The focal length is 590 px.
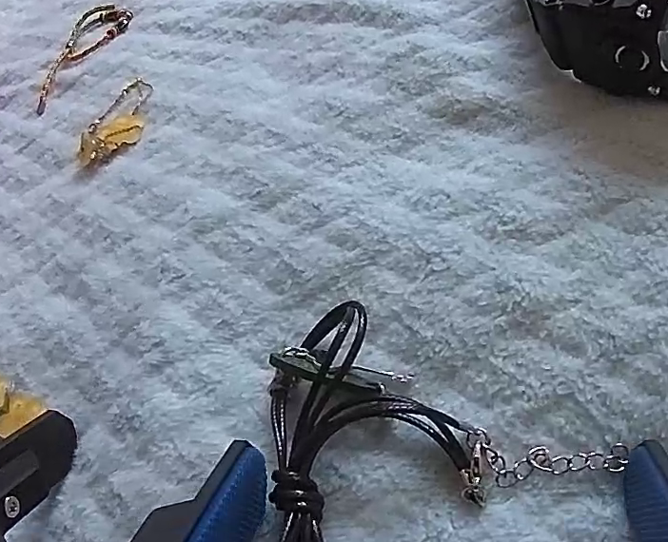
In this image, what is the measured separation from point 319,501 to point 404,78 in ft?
0.46

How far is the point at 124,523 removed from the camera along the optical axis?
13.0 cm

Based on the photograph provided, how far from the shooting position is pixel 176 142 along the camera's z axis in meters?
0.21

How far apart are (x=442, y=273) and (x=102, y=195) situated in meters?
0.14

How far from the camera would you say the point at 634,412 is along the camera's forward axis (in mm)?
108

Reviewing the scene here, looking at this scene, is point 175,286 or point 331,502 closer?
point 331,502

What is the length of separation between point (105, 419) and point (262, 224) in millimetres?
71

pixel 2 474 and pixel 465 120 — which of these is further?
pixel 465 120

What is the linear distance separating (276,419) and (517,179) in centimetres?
8.9

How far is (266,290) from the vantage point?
15.6 cm

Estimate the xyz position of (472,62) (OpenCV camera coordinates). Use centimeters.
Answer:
(4.5, -7.2, 18.8)

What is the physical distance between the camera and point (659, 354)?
11.2 cm

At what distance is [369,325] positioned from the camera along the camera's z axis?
14.0 centimetres

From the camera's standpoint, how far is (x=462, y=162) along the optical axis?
0.532 ft

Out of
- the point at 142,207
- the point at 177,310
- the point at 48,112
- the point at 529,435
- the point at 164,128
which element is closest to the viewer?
the point at 529,435

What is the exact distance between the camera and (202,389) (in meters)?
0.14

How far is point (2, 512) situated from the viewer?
11.3 cm

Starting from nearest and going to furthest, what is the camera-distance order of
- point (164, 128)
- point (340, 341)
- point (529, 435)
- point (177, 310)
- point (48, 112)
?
1. point (529, 435)
2. point (340, 341)
3. point (177, 310)
4. point (164, 128)
5. point (48, 112)

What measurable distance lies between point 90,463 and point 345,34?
7.00 inches

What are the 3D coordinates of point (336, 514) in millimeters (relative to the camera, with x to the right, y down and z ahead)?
(-1, 51, 116)

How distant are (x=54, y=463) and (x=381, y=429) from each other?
0.295 feet

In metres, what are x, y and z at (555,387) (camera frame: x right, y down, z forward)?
(0.047, 0.025, 0.117)

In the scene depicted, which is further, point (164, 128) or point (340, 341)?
point (164, 128)
